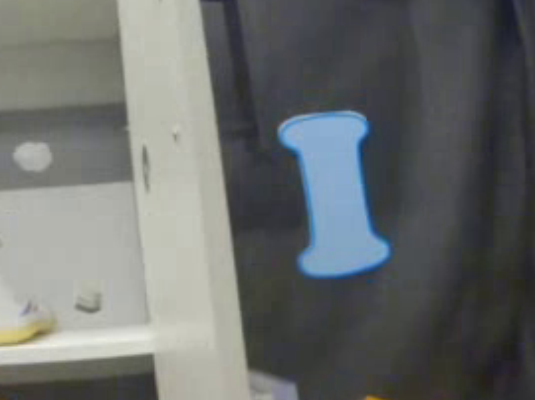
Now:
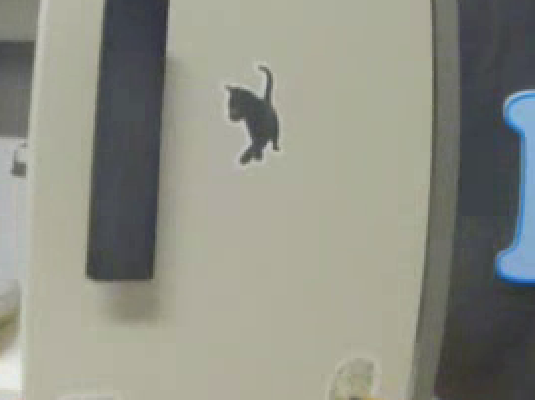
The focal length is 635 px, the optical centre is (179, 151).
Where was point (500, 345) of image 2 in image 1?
[324, 333]
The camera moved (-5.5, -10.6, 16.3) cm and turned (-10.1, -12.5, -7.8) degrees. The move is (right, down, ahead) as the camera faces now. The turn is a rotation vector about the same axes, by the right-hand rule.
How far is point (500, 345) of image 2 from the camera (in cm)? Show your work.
Same point in image 1: (324, 333)
Lens distortion: too large to triangulate
Depth by eye ≈ 81.2 cm
